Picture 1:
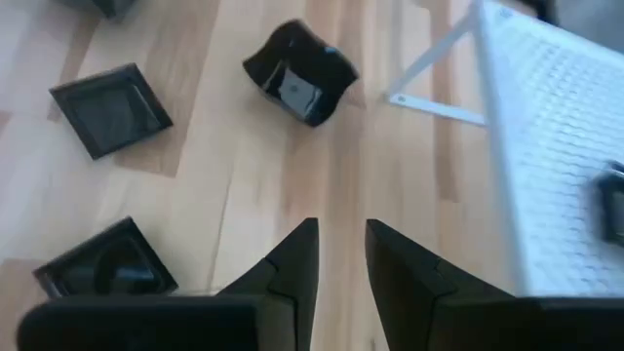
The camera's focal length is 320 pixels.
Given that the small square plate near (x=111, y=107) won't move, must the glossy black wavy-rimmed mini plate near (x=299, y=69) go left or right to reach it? left
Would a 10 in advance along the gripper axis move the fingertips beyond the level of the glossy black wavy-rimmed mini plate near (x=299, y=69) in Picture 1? yes
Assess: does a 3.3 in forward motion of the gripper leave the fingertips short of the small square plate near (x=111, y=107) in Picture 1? yes
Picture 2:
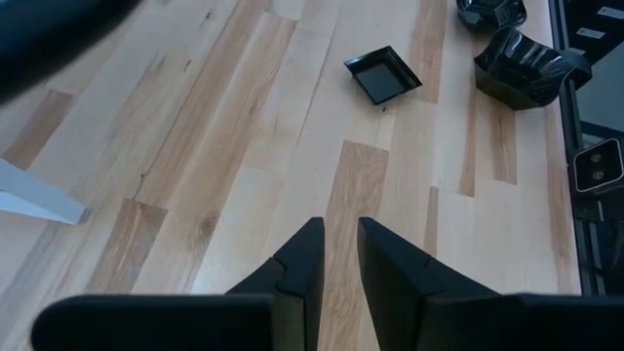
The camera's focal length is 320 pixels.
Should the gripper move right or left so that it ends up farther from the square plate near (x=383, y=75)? left
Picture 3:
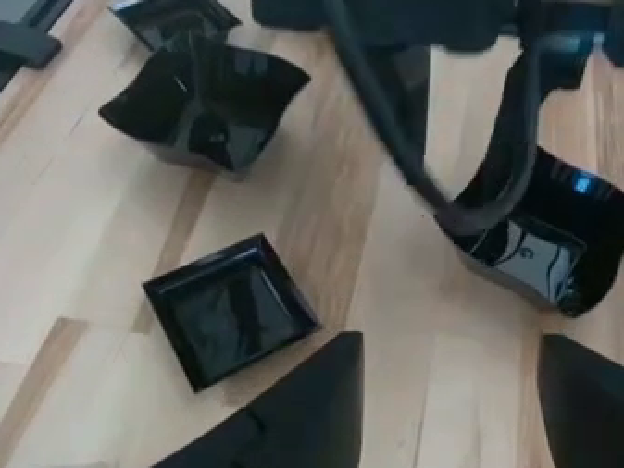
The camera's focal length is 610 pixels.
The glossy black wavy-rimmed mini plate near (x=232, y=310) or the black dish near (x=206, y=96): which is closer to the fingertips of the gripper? the glossy black wavy-rimmed mini plate
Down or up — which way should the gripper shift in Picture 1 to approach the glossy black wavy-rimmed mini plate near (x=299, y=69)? up
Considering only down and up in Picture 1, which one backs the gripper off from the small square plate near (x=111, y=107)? down
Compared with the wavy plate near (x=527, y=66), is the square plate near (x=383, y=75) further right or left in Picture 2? left
